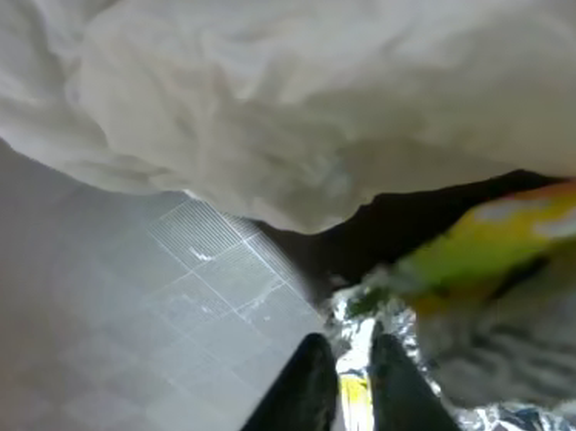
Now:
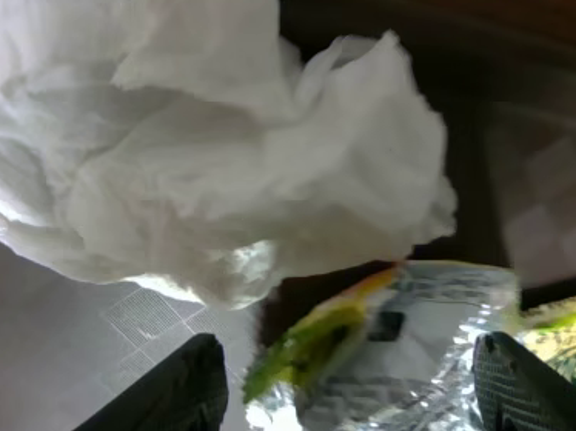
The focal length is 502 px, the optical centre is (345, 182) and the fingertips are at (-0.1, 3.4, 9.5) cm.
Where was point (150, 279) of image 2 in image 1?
[198, 190]
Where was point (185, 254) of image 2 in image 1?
[243, 158]
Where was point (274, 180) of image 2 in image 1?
[395, 36]
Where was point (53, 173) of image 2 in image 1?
[54, 34]
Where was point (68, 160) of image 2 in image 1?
[71, 13]
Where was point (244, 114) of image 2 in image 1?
out of view
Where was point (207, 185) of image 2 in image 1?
[279, 47]
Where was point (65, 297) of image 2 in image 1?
[98, 206]
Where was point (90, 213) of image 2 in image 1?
[108, 94]
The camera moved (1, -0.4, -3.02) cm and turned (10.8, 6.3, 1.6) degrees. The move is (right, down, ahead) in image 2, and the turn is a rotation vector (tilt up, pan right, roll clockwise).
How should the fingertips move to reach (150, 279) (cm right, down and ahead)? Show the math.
Match in image 1: (198, 190)
Lens distortion: small, but the point shifts too little to triangulate reliably
Estimated depth: about 9.8 cm
Right of the camera = (x - centre x) * depth / focal length = (150 - 345) * 9.8 / 502 = -3.8 cm
Down from the camera = (y - centre y) * depth / focal length = (279 - 182) * 9.8 / 502 = 1.9 cm
From the fingertips = (right, down, depth) - fingertips = (-3.8, 1.9, 9.8) - (-0.1, 3.4, 9.5) = (-3.7, -1.5, 0.3) cm
Between the fingers? maybe
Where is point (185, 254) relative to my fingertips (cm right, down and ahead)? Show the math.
Match in image 1: (243, 158)
Lens distortion: small
Without the rotation = (243, 158) rotated by (-10.8, -6.3, -1.6) degrees = (183, 258)
Parallax in y = 258 - 254 = 4 px, too small to triangulate
Estimated depth: about 8.7 cm
Right of the camera = (x - centre x) * depth / focal length = (185 - 345) * 8.7 / 502 = -2.8 cm
Down from the camera = (y - centre y) * depth / focal length = (254 - 182) * 8.7 / 502 = 1.2 cm
From the fingertips = (right, down, depth) - fingertips = (-2.8, 1.2, 8.7) - (-0.1, 3.4, 9.5) = (-2.7, -2.2, -0.8) cm
Between the fingers? no
